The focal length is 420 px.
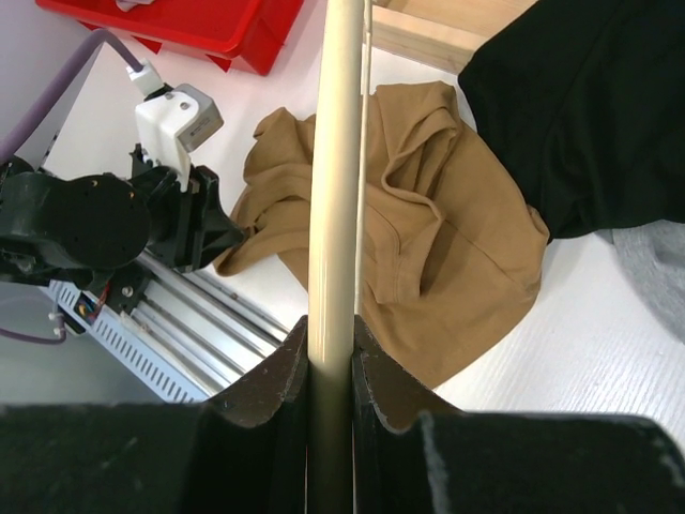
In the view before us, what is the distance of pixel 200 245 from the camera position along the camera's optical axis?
38.0 centimetres

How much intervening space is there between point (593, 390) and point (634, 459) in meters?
0.367

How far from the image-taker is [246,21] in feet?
1.477

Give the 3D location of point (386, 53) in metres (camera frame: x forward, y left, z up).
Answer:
(0.466, -0.050, 0.232)

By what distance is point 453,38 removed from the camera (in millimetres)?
382

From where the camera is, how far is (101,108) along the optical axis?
647 mm

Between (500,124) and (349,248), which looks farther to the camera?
(500,124)

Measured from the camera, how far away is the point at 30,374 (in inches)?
23.52

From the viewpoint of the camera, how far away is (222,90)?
21.74 inches

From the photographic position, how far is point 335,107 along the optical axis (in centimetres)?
11.7

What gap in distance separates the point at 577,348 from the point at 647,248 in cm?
9.5

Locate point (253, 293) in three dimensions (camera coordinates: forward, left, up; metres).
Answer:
(0.480, 0.102, -0.038)

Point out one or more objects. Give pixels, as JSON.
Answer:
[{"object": "hanger bar", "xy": [340, 161]}]

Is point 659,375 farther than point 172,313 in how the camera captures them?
No

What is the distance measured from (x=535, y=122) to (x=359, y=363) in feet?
1.097

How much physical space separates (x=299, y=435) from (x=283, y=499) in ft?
0.037

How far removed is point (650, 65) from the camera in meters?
0.291

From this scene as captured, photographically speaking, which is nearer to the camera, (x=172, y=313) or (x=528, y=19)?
(x=528, y=19)
